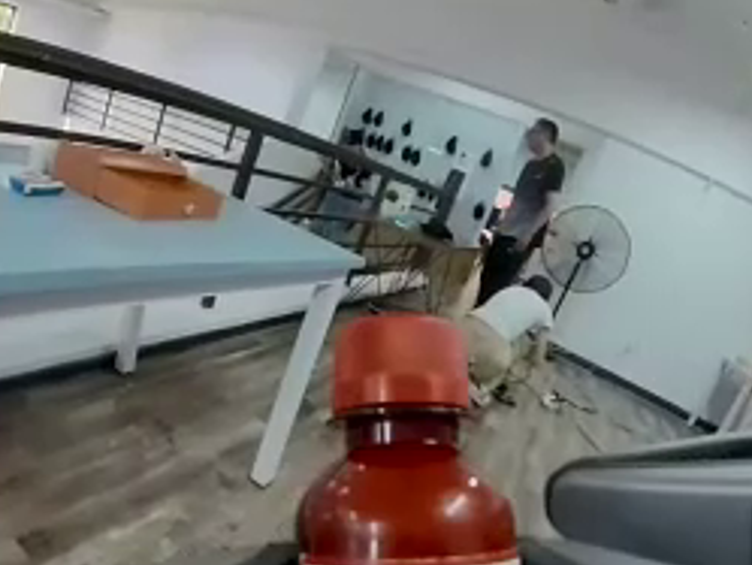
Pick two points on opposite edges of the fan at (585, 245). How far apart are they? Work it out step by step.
Actual span ≈ 81.9 cm
Opposite edges: (577, 206), (595, 292)
Span in pixels = √((595 - 577)² + (292 - 206)²) = 88 px
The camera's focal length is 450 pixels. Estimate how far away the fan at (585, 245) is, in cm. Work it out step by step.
Distance from the camera = focal length · actual span / span in pixels = 450 · 81.9 / 88 = 418.8 cm
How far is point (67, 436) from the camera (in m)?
1.142
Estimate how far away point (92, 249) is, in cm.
52.3
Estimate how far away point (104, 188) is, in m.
0.718
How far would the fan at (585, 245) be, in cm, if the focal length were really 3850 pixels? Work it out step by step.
Distance from the camera = focal length · actual span / span in pixels = 3850 · 81.9 / 88 = 3583.1 cm
